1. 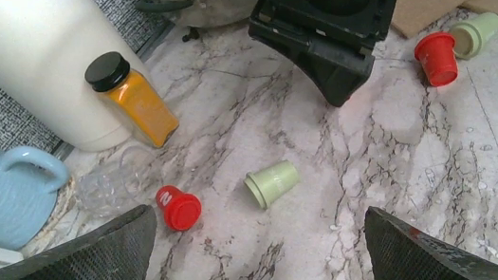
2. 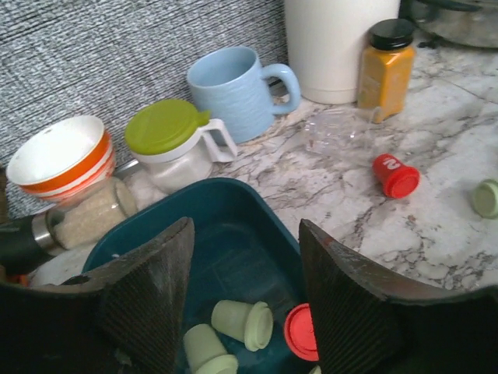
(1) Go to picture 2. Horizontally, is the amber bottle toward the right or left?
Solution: right
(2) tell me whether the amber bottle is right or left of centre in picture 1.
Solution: left
